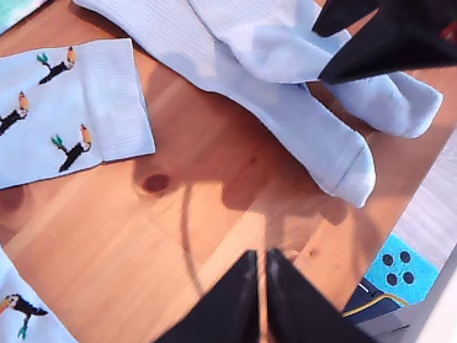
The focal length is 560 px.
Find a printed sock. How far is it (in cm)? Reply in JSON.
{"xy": [44, 114], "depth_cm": 33.1}
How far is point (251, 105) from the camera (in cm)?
35.9
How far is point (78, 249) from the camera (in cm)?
31.6
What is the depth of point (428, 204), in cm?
134.5
